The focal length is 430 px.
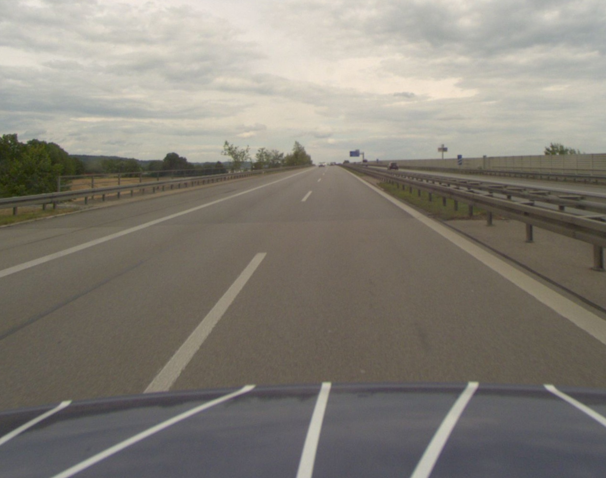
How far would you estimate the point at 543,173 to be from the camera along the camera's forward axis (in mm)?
35052

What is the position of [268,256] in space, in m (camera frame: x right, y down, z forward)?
(-0.58, 0.28, 7.87)

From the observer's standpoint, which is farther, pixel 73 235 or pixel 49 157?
pixel 49 157

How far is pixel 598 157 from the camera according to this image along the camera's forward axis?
96.5 feet

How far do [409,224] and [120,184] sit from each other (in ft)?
54.5

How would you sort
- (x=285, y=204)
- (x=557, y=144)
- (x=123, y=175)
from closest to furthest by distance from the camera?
1. (x=285, y=204)
2. (x=123, y=175)
3. (x=557, y=144)

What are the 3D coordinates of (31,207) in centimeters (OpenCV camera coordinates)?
(-840, -105, 1404)

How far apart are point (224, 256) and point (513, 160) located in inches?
1736

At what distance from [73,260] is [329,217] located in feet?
22.5

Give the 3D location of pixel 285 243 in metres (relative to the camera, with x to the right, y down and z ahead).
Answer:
(-0.34, 0.04, 9.17)

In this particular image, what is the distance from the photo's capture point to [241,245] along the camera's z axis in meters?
8.98

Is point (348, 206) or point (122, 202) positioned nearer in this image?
point (348, 206)

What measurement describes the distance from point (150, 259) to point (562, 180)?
36.3 m

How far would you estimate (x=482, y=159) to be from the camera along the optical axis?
2181 inches

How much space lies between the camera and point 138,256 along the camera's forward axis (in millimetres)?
8438

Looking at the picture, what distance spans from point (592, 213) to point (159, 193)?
2192 cm

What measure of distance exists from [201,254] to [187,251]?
1.64ft

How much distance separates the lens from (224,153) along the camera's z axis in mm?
66127

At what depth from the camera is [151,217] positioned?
47.6 feet

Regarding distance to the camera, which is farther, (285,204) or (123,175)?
(123,175)

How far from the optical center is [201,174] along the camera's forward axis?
35352 millimetres

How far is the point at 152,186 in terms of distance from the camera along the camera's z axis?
23.0 metres

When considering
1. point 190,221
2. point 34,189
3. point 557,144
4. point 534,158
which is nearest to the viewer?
point 190,221
